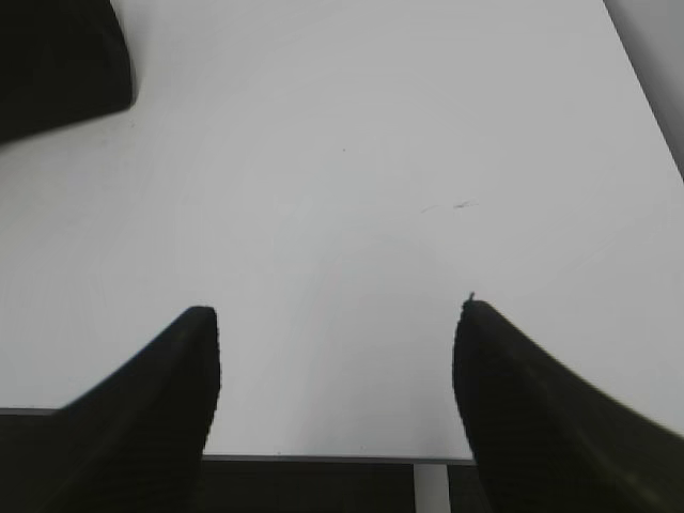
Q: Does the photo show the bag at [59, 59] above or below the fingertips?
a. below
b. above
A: b.
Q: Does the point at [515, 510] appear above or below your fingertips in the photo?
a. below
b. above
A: a.
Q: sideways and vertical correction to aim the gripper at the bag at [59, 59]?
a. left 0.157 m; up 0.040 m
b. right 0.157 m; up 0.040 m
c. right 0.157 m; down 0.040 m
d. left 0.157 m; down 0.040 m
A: a.
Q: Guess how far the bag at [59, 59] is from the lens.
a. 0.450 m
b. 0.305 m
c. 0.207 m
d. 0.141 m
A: b.
